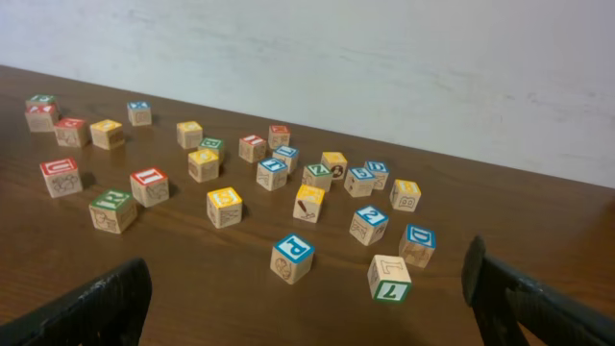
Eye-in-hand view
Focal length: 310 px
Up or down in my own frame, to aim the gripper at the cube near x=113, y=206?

down

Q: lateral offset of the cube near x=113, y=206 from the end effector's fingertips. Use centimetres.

18.9 cm left

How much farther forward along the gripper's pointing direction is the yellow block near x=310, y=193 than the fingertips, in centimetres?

25.9 cm

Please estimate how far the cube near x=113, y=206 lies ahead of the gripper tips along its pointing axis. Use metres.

0.190 m

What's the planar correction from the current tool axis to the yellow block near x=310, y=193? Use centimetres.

0.6 cm right / 10.9 cm down

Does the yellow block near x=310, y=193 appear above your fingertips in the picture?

yes

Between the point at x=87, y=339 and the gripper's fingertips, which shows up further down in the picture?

the point at x=87, y=339

